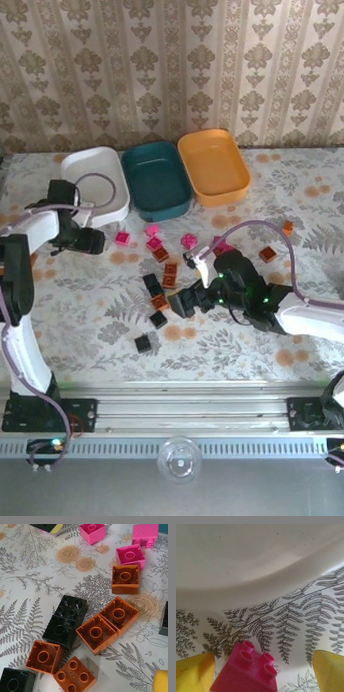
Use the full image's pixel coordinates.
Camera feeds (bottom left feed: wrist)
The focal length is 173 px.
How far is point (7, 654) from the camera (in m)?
0.222
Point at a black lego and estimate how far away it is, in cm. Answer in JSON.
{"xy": [15, 685], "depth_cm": 18.2}
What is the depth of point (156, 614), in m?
0.202
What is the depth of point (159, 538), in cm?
25.7
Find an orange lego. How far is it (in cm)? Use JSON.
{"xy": [75, 677], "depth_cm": 17.1}
